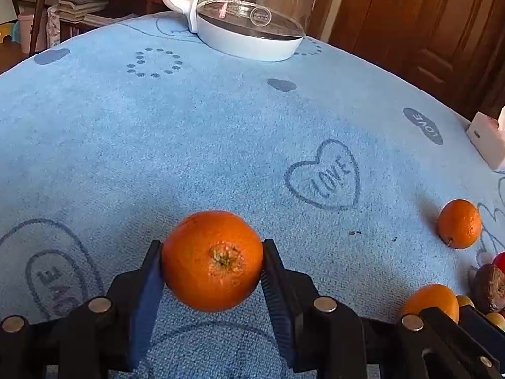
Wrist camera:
Query: Considering only horizontal position, should the bookshelf at x=143, y=0 be moved right or left to be centred in the frame?
Result: right
Query: As seen in the frame, should the bookshelf at x=143, y=0 be carried up or down to reach the orange fruit at x=211, y=255?
Result: down
Query: Which way, closer to the camera or farther from it, must the bookshelf at x=143, y=0 be carried to arrive at the orange fruit at x=211, y=255?
Result: closer
Query: If the gripper fingers can only open to 70 mm, is the orange fruit at x=211, y=255 too wide to fit between them?
Result: No
